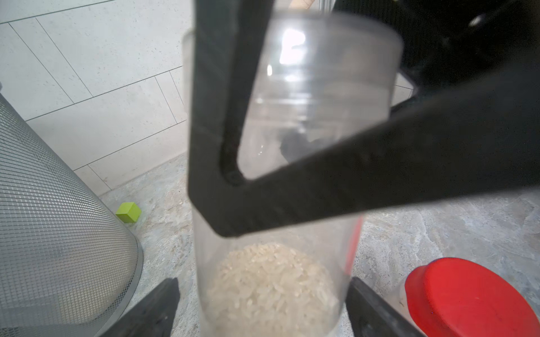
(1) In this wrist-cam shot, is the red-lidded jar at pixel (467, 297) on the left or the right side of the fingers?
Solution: right
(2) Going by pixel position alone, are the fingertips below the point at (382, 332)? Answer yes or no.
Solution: no
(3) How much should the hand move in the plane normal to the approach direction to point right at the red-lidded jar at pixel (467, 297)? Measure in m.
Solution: 0.158 to the right and 0.055 down
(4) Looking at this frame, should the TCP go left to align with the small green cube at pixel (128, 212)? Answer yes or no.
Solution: yes
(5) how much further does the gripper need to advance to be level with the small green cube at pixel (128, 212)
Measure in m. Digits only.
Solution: 0.258
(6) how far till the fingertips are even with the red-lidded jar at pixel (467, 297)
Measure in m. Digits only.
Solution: 0.027
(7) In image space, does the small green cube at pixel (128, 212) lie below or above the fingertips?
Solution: above
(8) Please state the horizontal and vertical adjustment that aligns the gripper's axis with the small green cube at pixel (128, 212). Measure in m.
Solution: 0.279 to the left and 0.152 down
